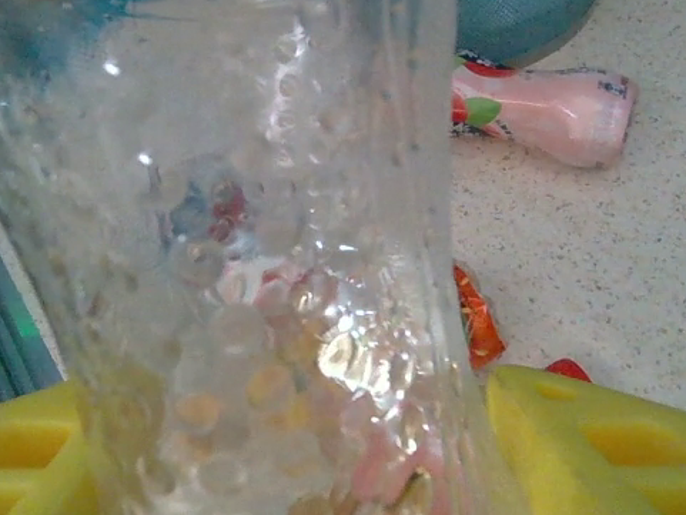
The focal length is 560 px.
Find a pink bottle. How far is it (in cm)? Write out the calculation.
Position in the image: (572, 113)
Edges: (453, 88), (627, 127)
Apparent span = sqrt((627 - 453)^2 + (127 - 88)^2) = 178 px
Physical span: about 11.1 cm
Depth = focal length * physical span / apparent span = 560 * 11.1 / 178 = 34.9 cm
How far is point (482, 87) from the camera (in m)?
0.38
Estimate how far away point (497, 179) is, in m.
0.41
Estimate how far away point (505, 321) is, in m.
0.35
